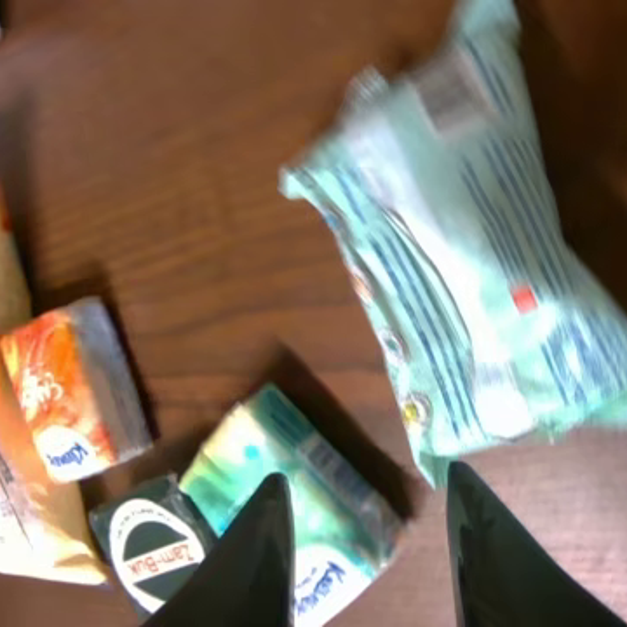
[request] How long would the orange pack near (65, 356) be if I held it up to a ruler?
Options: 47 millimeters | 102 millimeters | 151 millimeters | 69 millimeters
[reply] 69 millimeters
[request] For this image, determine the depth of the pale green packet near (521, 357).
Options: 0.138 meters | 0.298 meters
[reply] 0.138 meters
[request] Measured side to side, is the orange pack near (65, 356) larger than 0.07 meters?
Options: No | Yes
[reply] No
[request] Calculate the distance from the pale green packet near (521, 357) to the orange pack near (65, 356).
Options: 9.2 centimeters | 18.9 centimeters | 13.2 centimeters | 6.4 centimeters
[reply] 18.9 centimeters
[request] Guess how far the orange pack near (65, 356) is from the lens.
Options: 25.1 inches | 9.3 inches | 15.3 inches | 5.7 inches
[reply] 9.3 inches
